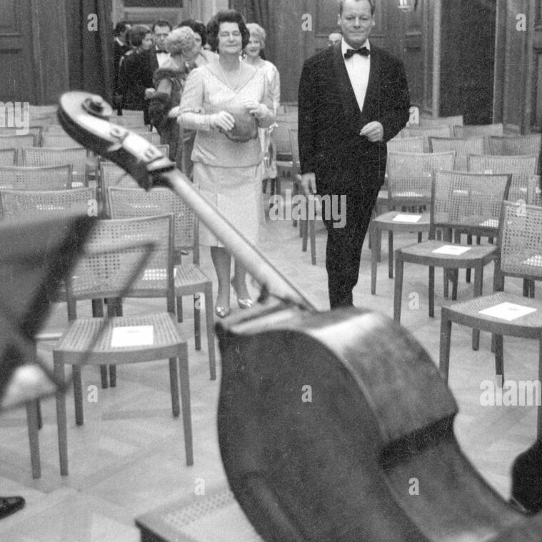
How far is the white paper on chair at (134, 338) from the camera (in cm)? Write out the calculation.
Endpoints: (110, 338), (154, 335)
True size: about 16.6 cm
Apparent size = sqrt((154 - 110)^2 + (338 - 335)^2) = 44 px
Focal length: about 850 px
Depth = focal length * true size / apparent size = 850 * 16.6 / 44 = 320.7 cm
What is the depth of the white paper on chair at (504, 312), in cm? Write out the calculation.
Endpoints: (478, 314), (536, 309)
True size: about 24.0 cm
Apparent size = sqrt((536 - 478)^2 + (314 - 309)^2) = 58 px
Depth = focal length * true size / apparent size = 850 * 24.0 / 58 = 351.7 cm
